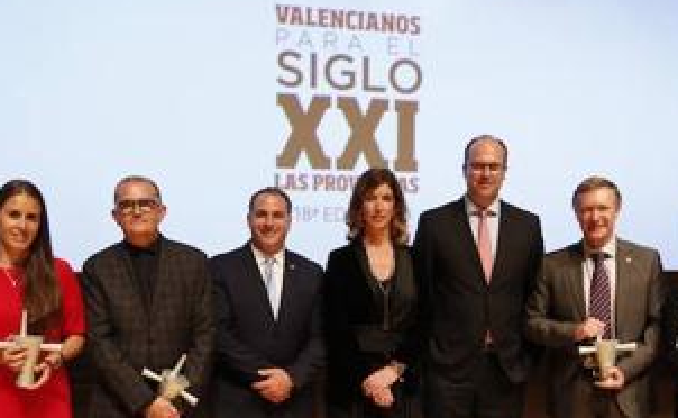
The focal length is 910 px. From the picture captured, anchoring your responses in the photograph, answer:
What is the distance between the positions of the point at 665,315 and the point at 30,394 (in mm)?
2059

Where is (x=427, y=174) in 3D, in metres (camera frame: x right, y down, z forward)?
(0.50, -0.19, 5.14)

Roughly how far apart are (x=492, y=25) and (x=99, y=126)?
2.28 metres

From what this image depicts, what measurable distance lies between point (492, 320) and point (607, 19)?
2.97m

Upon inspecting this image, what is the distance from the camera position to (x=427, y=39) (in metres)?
5.18

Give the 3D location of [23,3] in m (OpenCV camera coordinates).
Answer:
(-1.53, -0.99, 4.51)

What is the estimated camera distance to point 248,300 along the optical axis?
3.12m

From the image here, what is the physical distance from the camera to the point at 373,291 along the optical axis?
10.1ft

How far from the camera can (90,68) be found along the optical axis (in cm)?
461

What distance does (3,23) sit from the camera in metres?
4.47

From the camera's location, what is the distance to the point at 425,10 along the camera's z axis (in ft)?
17.0

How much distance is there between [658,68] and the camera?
5.63 m

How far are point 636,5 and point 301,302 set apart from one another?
135 inches

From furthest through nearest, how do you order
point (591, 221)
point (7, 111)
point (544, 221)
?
1. point (544, 221)
2. point (7, 111)
3. point (591, 221)

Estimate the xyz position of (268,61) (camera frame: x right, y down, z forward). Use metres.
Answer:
(-0.37, -0.77, 4.89)

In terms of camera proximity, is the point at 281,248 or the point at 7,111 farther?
the point at 7,111

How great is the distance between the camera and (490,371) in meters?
3.21

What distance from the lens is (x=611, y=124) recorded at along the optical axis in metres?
5.52

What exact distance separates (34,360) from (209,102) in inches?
99.3

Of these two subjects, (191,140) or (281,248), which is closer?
(281,248)

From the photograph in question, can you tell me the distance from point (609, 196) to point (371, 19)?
2.33m

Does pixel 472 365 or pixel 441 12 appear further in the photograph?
pixel 441 12

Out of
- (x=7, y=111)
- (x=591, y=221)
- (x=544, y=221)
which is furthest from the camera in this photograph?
(x=544, y=221)
